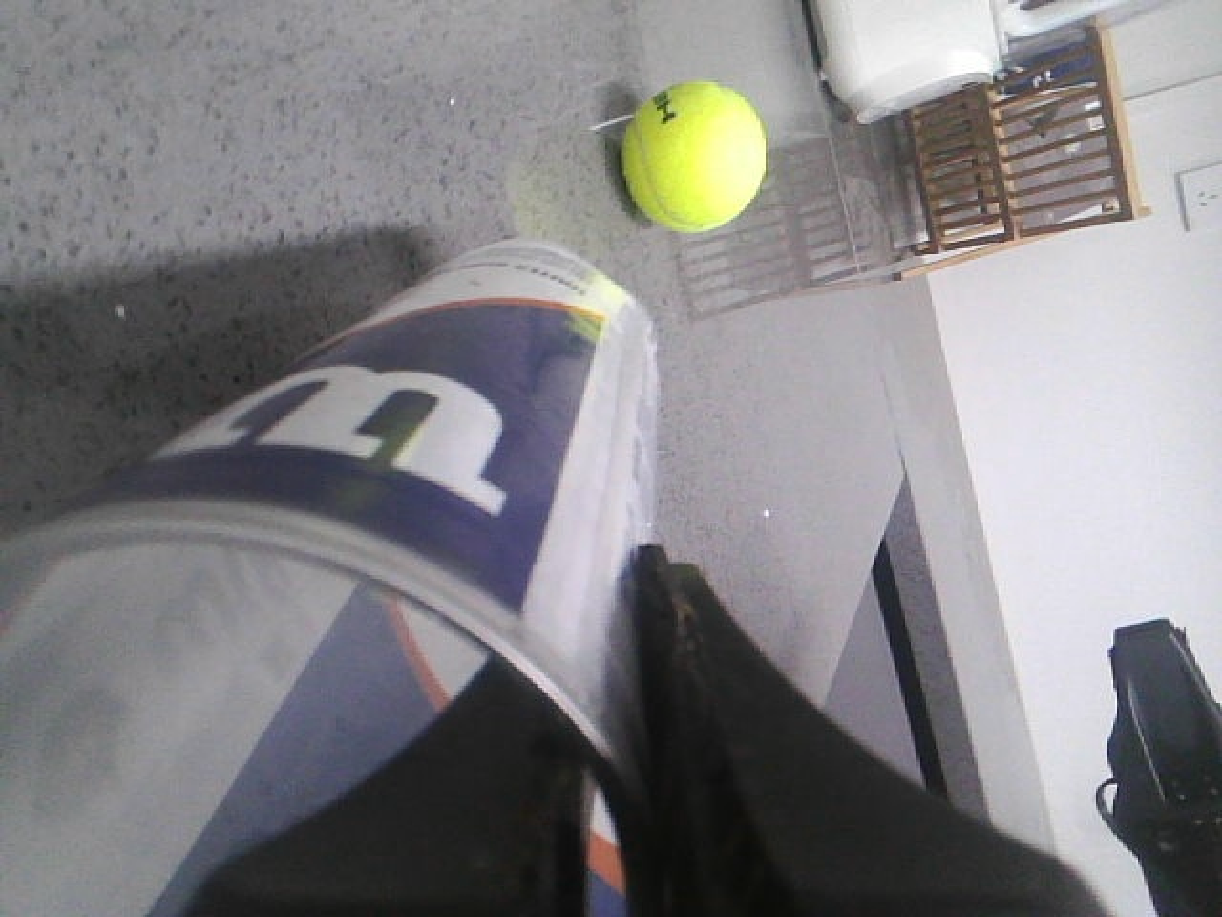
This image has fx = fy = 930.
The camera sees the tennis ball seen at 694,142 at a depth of 40.2 cm.
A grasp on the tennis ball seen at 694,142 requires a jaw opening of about 6.3 cm.
